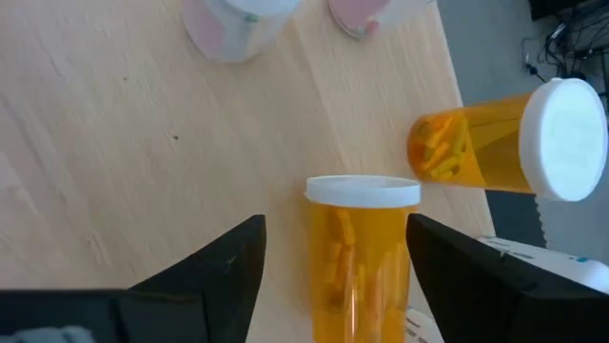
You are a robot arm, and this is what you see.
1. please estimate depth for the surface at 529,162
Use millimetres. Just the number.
107
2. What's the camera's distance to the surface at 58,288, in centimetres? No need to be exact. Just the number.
10
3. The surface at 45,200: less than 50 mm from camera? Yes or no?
No
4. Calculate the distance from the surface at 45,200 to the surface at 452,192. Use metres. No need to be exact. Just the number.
0.19
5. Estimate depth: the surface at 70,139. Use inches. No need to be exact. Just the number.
4
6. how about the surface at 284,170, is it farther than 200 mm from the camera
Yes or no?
No
